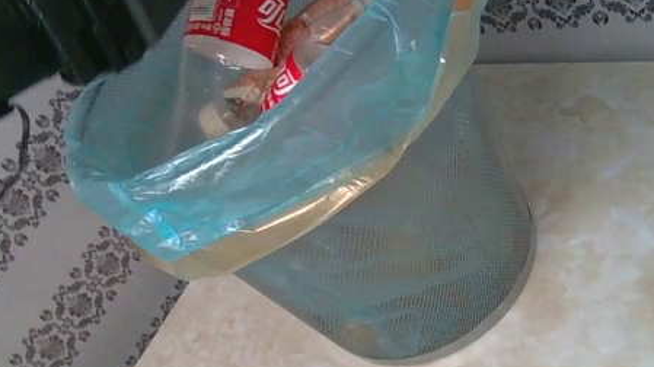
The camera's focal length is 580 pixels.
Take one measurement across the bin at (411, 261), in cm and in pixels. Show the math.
True size ~ 18.5 cm
Edges: (323, 334), (511, 176)
Size in pixels = sqrt((511 - 323)**2 + (334 - 176)**2) = 246 px
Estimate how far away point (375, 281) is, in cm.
37.3
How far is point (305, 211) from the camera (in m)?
0.282
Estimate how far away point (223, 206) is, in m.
0.279
